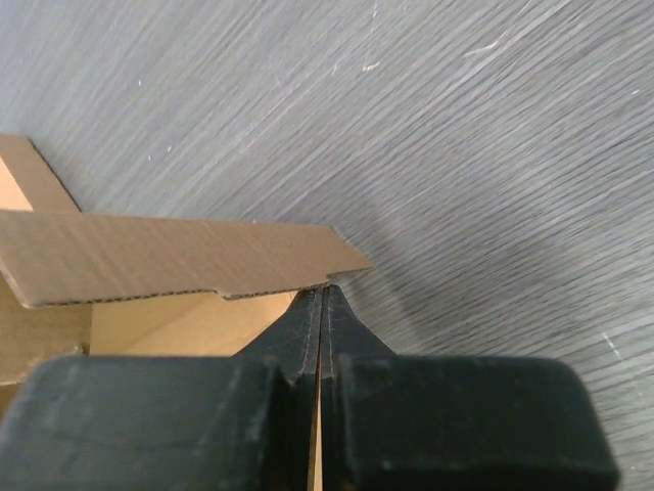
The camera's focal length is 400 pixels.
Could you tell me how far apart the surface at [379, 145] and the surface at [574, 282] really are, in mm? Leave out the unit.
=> 91
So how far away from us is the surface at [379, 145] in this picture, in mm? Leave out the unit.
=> 173
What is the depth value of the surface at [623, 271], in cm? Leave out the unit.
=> 12.5
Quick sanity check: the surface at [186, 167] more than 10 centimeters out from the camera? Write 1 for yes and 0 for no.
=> 1
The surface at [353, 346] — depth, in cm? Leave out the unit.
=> 8.8
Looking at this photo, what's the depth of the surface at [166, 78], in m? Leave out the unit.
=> 0.260
